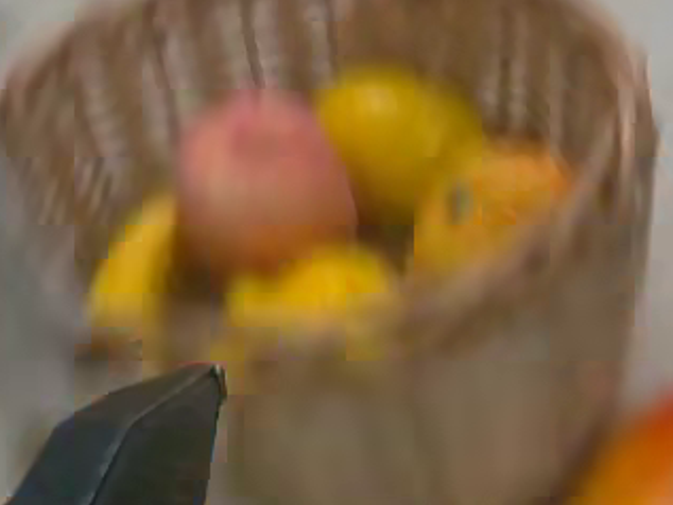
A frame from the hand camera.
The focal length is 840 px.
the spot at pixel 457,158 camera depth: 0.290 meters
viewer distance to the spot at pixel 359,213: 0.303 meters
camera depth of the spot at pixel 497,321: 0.159 meters
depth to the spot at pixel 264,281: 0.262 meters
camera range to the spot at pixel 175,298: 0.269 meters
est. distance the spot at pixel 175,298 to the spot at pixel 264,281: 0.030 meters
